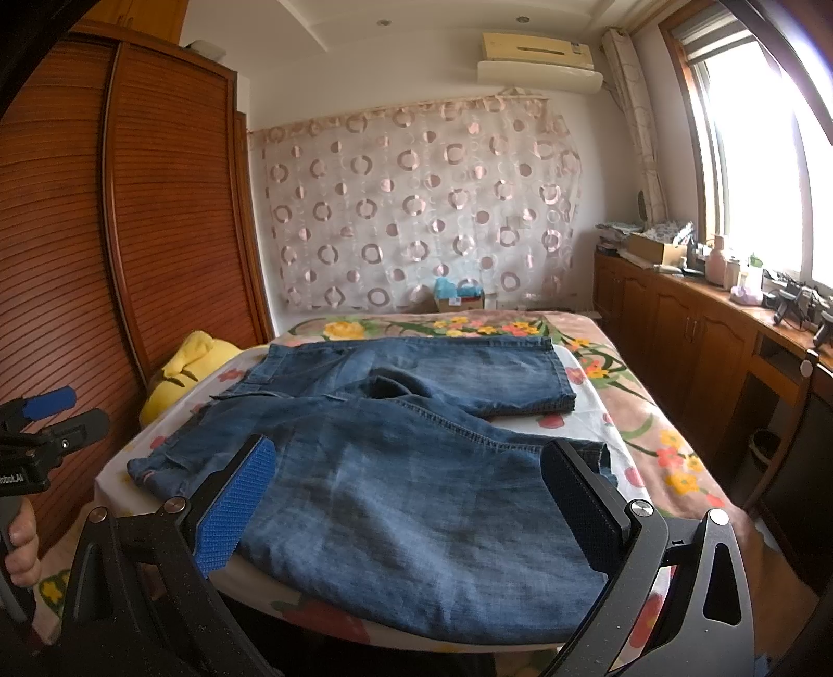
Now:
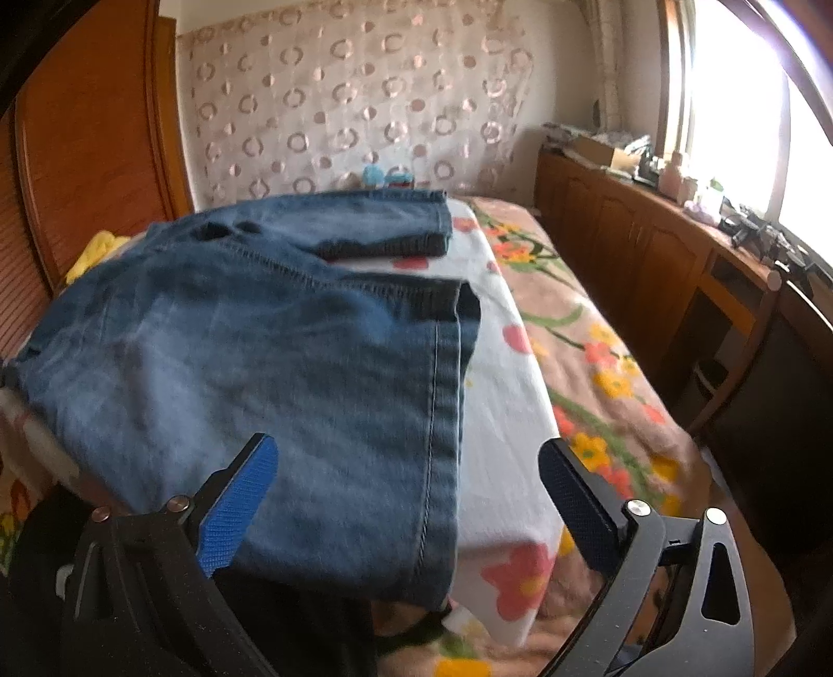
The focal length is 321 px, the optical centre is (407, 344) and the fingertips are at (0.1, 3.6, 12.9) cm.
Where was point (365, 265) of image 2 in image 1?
[520, 424]
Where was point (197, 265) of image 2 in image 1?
[386, 424]
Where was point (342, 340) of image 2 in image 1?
[541, 495]
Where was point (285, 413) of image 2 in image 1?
[509, 546]
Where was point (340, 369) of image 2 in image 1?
[544, 515]
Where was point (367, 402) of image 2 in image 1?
[563, 534]
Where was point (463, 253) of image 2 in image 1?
[583, 407]
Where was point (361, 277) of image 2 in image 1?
[527, 440]
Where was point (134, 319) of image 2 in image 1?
[321, 463]
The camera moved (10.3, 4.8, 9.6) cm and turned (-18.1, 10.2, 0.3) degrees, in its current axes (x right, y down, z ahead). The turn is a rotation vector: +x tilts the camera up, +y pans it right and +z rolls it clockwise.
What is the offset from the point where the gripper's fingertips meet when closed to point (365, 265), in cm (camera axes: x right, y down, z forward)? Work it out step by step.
In image 1: (520, 424)
Lens distortion: too large to triangulate
Estimated depth ≈ 27.9 cm
Right of the camera ≈ -3.8 cm
Down from the camera ≈ -7.1 cm
Offset = (right, down, depth) - fingertips = (-3.8, -7.1, 27.9) - (0.1, 3.6, 12.9) = (-3.9, -10.7, 15.0) cm
Between the fingers? no
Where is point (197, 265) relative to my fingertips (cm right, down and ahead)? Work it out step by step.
In image 1: (386, 424)
Lens distortion: too large to triangulate
Estimated depth ≈ 22.9 cm
Right of the camera ≈ -18.3 cm
Down from the camera ≈ -6.9 cm
Offset = (right, down, depth) - fingertips = (-18.3, -6.9, 22.9) - (0.1, 3.6, 12.9) = (-18.4, -10.5, 10.0) cm
Between the fingers? no
